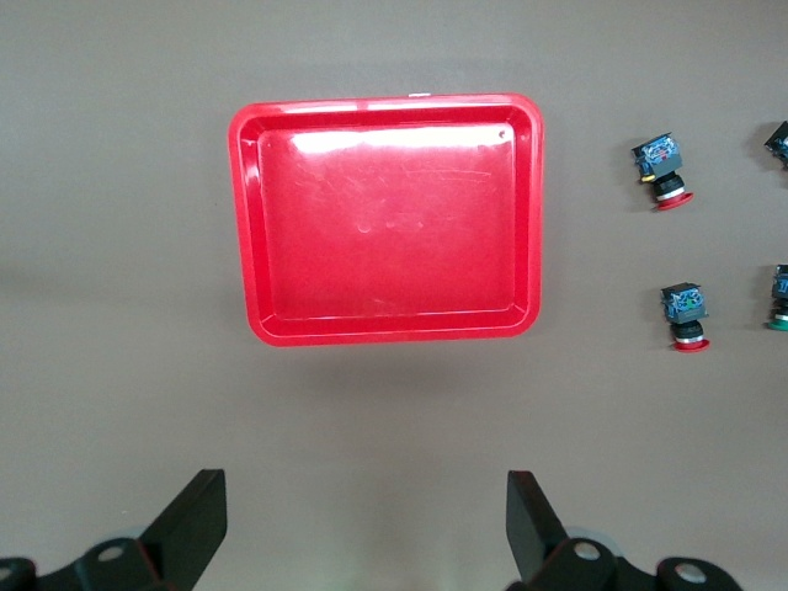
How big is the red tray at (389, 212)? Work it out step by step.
Actual span ≈ 33.1 cm
Edge pixels: (237, 226), (541, 212)
Span in pixels = sqrt((541 - 237)^2 + (226 - 212)^2) = 304 px
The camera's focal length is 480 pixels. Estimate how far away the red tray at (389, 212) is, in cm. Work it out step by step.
Depth = focal length * actual span / span in pixels = 480 * 33.1 / 304 = 52.3 cm
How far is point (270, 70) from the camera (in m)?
0.508
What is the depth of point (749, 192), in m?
0.549
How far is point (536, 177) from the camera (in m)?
0.512
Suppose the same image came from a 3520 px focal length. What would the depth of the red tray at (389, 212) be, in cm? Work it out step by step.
Depth = focal length * actual span / span in pixels = 3520 * 33.1 / 304 = 383.3 cm
